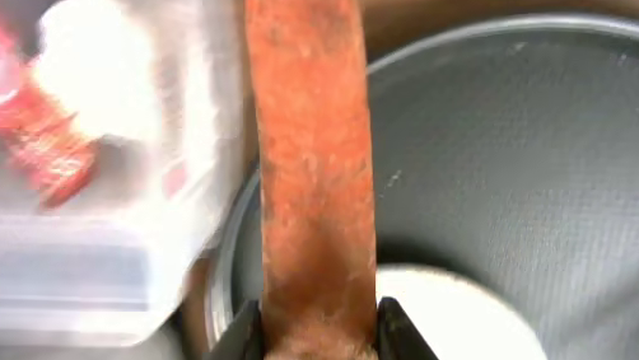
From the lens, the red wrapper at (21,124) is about 26.6 cm away.
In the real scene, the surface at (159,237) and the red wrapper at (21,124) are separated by 11.4 cm, point to point.
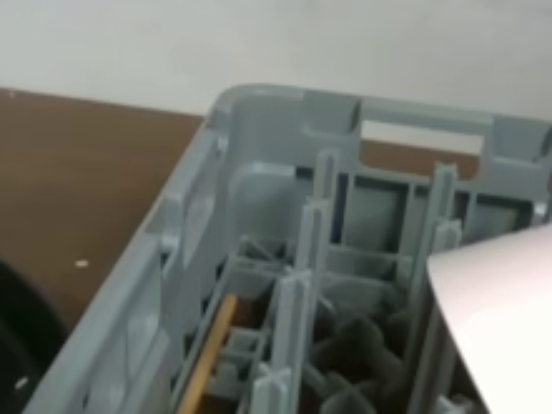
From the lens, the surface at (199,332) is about 37.0 cm away.
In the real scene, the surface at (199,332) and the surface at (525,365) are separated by 17.0 cm, point to point.
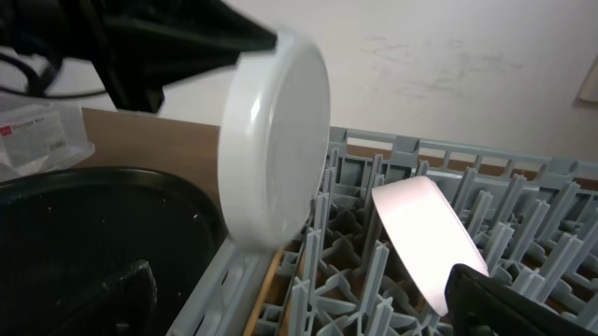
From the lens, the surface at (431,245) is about 22.5 cm away.
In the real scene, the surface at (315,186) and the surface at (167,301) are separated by 17.4 cm, point to point.
